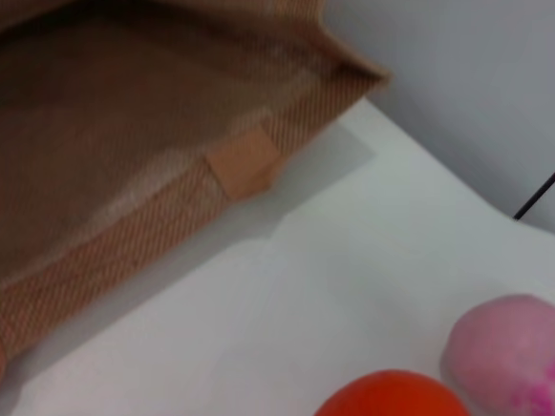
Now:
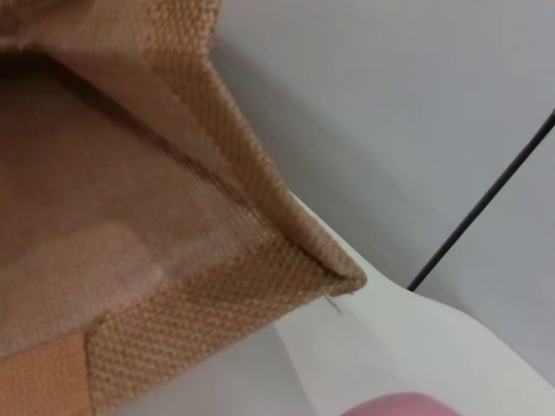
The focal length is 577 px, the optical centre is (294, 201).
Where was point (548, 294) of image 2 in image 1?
out of view
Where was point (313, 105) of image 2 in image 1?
[432, 74]
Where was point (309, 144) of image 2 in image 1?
[426, 106]
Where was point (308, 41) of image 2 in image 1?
[430, 22]
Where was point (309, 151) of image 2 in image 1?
[425, 111]
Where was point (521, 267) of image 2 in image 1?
out of view
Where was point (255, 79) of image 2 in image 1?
[380, 51]
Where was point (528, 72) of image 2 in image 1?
out of view
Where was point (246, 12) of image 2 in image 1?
out of view
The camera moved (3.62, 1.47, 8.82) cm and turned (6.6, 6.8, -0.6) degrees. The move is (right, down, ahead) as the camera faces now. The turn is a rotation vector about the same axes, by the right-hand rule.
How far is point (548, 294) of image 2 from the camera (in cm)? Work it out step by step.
In image 1: out of view, so can't triangulate
Estimated depth ≈ 27.0 cm
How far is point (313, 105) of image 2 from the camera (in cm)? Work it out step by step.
In image 1: (432, 74)
Lens distortion: small
Without the rotation = (432, 74) rotated by (-6.6, -6.8, 0.6) degrees = (360, 145)
Disparity in x = 360 − 313 = 47 px
Pixels from centre = 360 − 294 = 66 px
Depth = (focal length × move right − pixels from centre × move ahead) / disparity = (577 × 3.62 − 66 × 8.82) / 47 = (2088.74 − 582.12) / 47 = 1506.62 / 47 = 32.1 cm
